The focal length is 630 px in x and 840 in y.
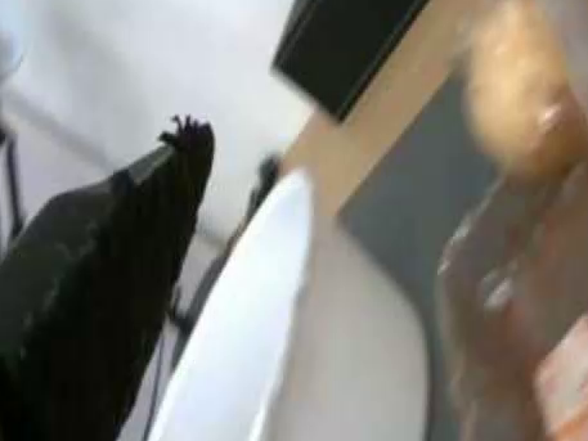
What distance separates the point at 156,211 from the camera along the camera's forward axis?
11.2cm

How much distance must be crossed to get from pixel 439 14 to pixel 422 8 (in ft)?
0.192

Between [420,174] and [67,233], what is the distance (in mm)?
388

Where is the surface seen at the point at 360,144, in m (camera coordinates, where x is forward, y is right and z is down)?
(0.643, 0.070, -0.059)

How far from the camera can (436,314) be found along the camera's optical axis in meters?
0.360

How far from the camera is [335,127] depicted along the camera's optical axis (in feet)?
2.547

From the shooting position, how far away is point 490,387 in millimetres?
285

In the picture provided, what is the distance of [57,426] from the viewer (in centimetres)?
8.9

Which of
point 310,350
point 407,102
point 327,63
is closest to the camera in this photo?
point 310,350

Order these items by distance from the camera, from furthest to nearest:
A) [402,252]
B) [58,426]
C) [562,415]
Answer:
[402,252], [562,415], [58,426]

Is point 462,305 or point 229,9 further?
point 229,9

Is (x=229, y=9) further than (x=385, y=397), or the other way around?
(x=229, y=9)

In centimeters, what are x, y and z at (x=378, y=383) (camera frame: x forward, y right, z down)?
(31.6, 4.3, 6.1)

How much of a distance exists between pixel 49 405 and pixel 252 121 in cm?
89.4

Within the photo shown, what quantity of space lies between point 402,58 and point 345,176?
0.361 ft

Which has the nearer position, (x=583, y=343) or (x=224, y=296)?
(x=583, y=343)

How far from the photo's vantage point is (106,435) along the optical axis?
9.9cm

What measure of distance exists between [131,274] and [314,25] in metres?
0.629

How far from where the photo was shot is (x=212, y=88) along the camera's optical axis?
3.127 ft

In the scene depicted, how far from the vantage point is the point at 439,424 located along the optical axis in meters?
0.319

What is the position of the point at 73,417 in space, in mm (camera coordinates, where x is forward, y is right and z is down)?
(92, -28, 19)

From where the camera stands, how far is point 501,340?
290 mm

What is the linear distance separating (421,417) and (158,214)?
247mm
